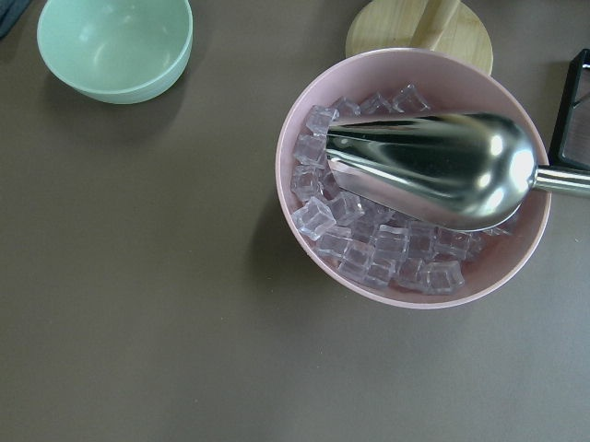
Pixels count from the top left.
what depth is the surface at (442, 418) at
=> Approx. 13.9 in.
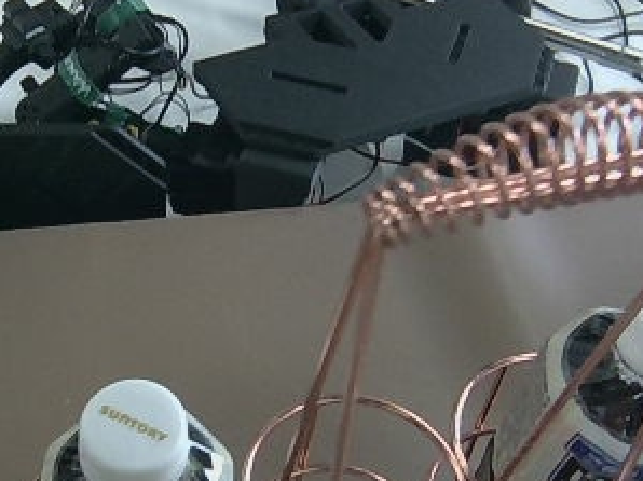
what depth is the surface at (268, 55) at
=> Approx. 27.4 in.
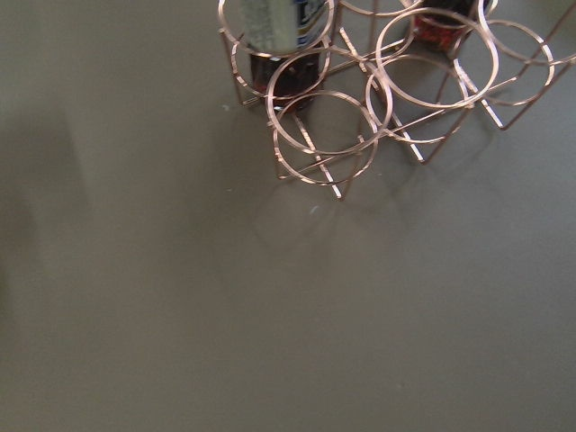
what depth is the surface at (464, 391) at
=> Approx. 13.8 in.
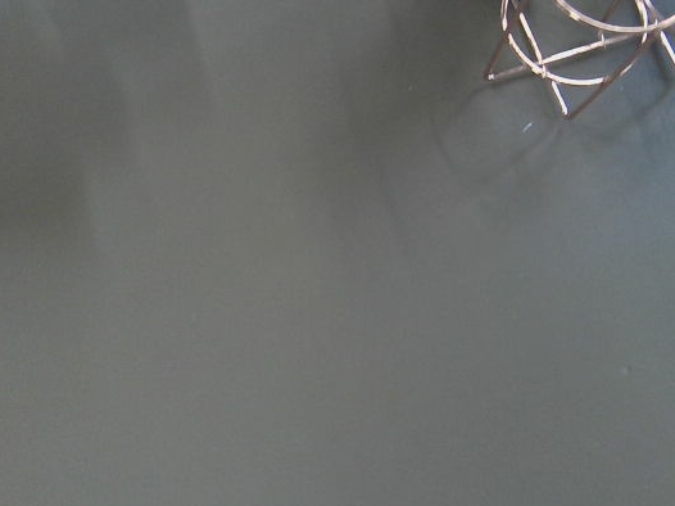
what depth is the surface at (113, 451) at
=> Approx. 13.9 in.
